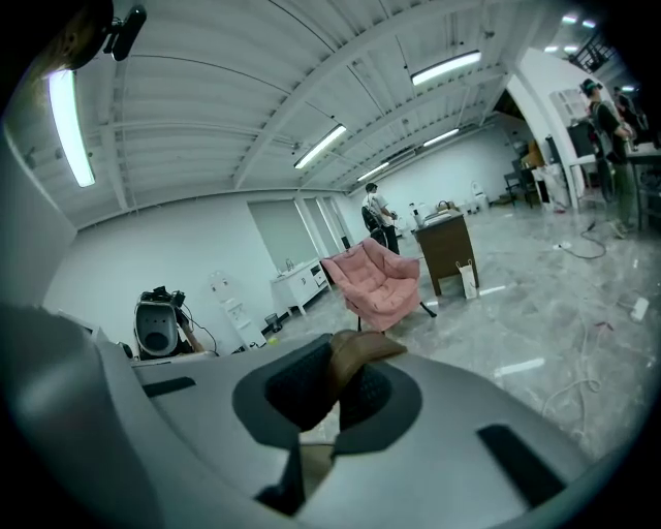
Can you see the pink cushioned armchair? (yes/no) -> yes
